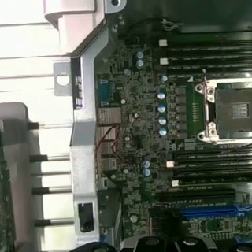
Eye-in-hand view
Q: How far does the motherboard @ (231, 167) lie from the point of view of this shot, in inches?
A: 13.9 in
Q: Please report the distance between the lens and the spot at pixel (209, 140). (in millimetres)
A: 354 mm
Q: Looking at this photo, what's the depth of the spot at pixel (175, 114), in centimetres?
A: 35.5 cm
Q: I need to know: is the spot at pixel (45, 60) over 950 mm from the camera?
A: Nope
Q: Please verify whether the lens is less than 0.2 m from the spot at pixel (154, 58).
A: Nope
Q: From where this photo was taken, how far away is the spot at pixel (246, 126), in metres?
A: 0.350 m
